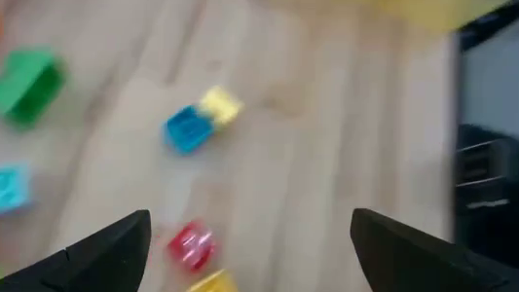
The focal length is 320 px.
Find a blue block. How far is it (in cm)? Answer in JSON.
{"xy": [188, 125], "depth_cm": 28.0}
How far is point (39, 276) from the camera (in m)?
0.062
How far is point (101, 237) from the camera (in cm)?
8.2
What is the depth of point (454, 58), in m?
0.404
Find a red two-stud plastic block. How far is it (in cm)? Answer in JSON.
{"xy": [190, 246], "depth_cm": 25.6}
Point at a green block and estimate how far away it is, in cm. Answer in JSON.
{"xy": [18, 94], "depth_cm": 24.4}
